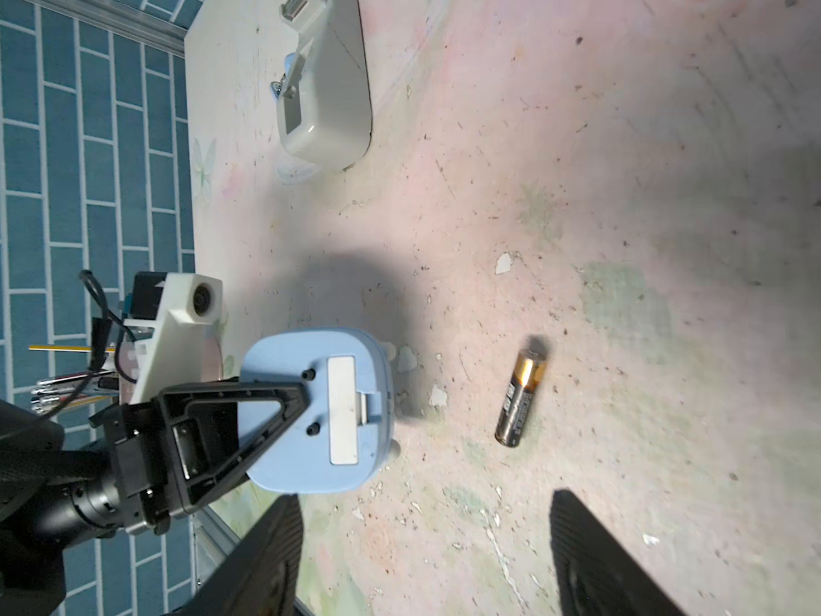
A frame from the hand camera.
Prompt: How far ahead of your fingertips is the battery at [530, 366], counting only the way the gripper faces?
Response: Counting only the direction the gripper points, the battery at [530, 366] is ahead of the jaw tips by 9.4 centimeters.

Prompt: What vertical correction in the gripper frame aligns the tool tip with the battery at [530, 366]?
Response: The gripper's vertical error to the battery at [530, 366], expressed in its own frame, is 2.8 centimeters down.

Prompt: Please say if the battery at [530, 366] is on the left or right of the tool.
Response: With respect to the fingers, the battery at [530, 366] is located on the right.

